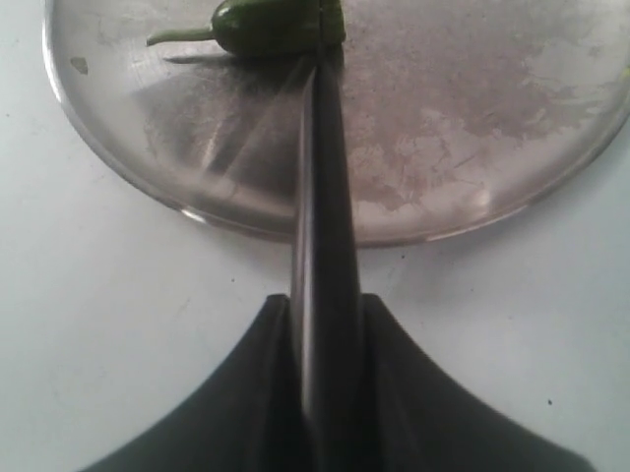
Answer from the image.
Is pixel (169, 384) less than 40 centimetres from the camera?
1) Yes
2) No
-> 1
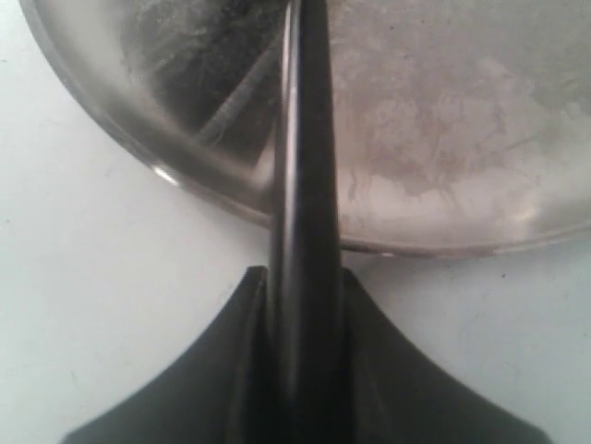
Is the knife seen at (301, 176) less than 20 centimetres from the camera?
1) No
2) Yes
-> 2
